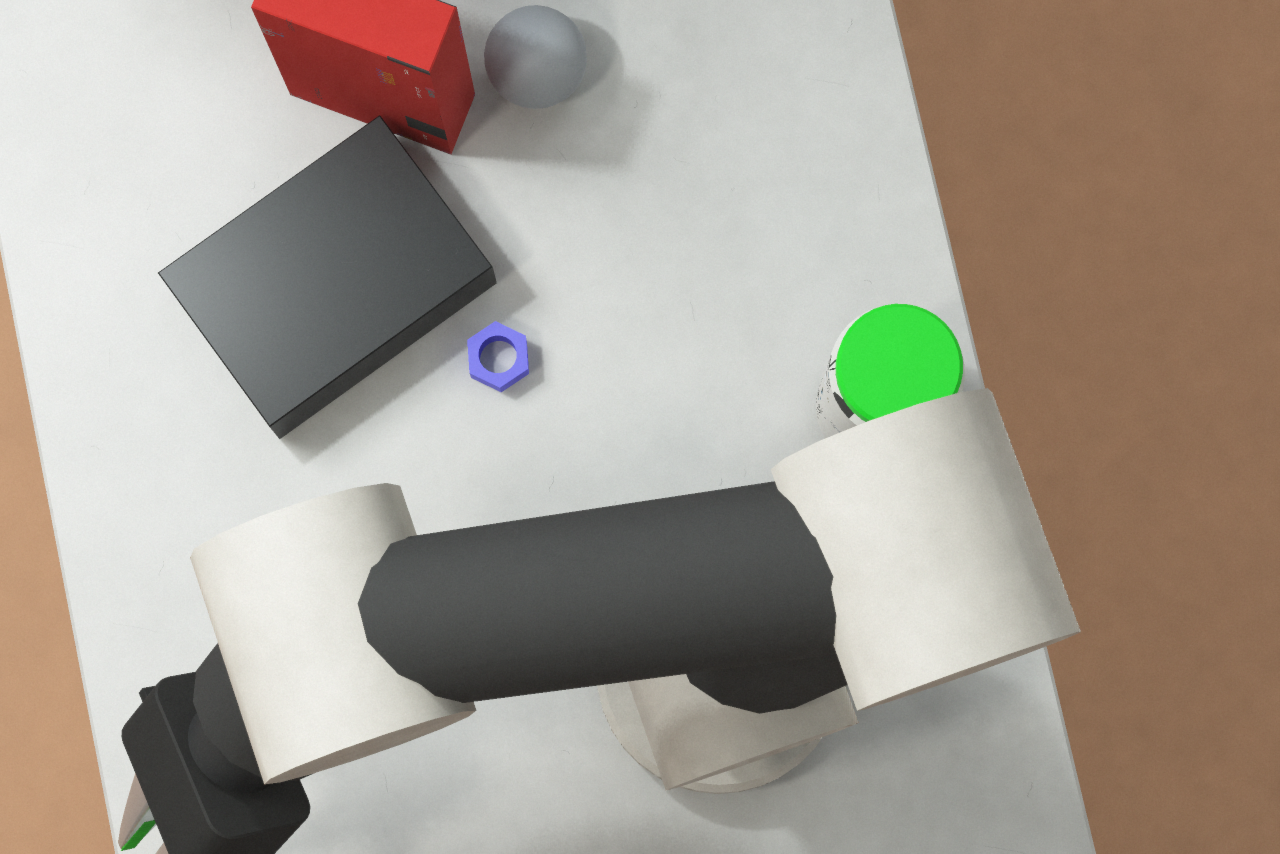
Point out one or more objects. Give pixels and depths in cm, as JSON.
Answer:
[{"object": "nut", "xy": [490, 337], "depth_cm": 163.7}, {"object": "box", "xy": [329, 276], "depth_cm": 161.0}]

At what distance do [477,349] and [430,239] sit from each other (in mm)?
67

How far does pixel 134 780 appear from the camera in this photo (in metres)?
1.49

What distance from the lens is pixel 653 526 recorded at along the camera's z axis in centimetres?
127.9

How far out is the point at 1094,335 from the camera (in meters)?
2.44

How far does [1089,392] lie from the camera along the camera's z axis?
7.970 feet

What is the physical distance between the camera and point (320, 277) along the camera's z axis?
5.283 feet

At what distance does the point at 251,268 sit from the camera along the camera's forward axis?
1611mm

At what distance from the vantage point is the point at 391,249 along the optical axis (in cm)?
161.3

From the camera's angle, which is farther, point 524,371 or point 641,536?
point 524,371

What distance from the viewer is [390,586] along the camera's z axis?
131.2 centimetres

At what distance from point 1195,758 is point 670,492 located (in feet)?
2.92

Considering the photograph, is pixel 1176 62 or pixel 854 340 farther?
pixel 1176 62

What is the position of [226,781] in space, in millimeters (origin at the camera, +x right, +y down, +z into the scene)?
(-195, 167, 1410)

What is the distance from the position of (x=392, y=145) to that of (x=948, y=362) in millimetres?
334

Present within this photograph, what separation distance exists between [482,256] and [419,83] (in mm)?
122

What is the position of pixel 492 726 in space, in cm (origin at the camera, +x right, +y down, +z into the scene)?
(-8.0, 16.2, 162.1)

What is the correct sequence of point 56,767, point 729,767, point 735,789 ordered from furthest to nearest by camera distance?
1. point 56,767
2. point 735,789
3. point 729,767
